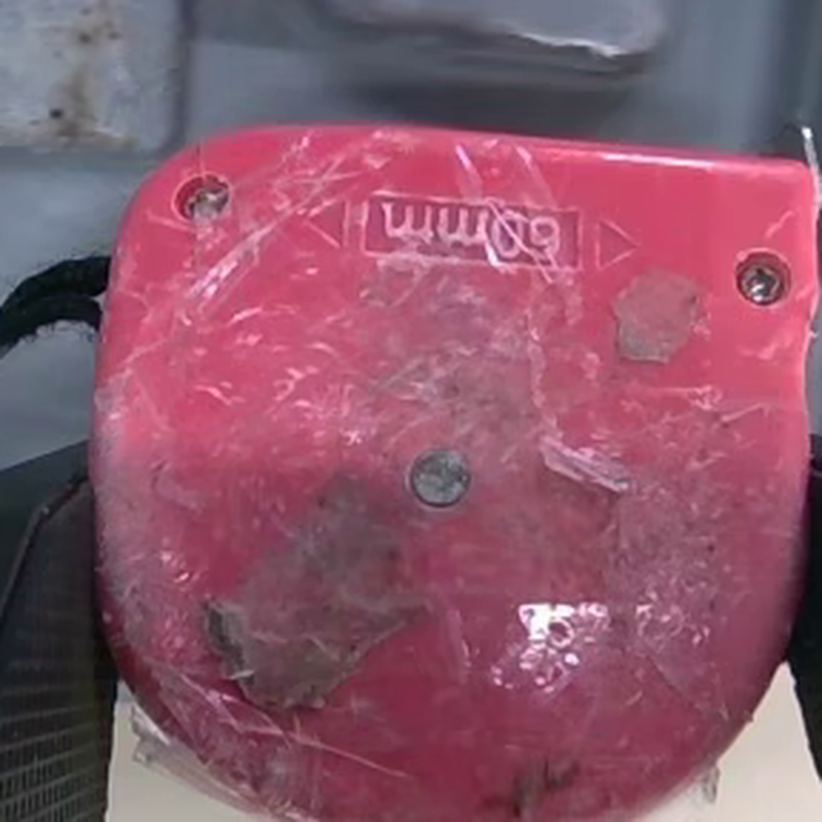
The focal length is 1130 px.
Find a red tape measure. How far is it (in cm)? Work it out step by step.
Position in the image: (455, 535)
Endpoints: (91, 467), (803, 512)
Size in pixels = √((803 - 91)² + (512 - 467)²) = 713 px
True size ≈ 5.5 cm
Depth = focal length · true size / size in pixels = 1130 · 5.5 / 713 = 8.7 cm
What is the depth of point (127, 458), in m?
0.086
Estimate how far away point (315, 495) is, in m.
0.085
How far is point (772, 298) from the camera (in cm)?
8.9
